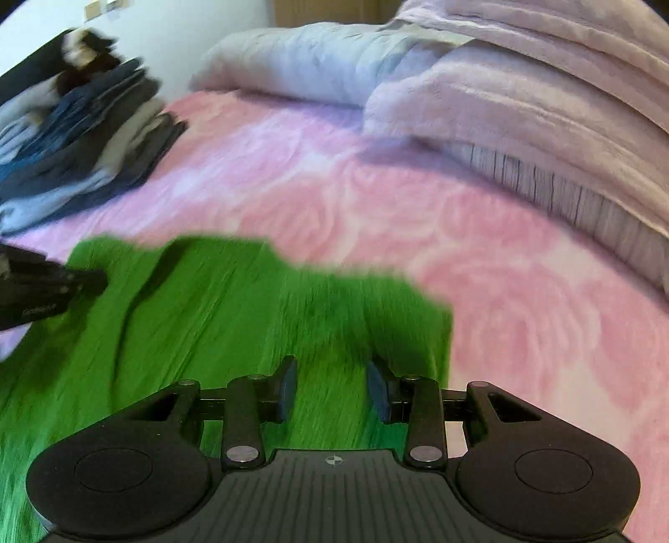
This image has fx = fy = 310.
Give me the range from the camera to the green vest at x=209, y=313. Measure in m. roughly 0.177 meters
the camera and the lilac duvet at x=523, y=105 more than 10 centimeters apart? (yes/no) yes
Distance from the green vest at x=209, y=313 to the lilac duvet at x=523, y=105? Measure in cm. roughly 29.7 centimeters
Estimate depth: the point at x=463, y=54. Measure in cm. roughly 21.9 centimeters
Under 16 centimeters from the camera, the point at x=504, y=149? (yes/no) no
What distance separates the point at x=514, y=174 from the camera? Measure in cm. roughly 24.8 centimeters
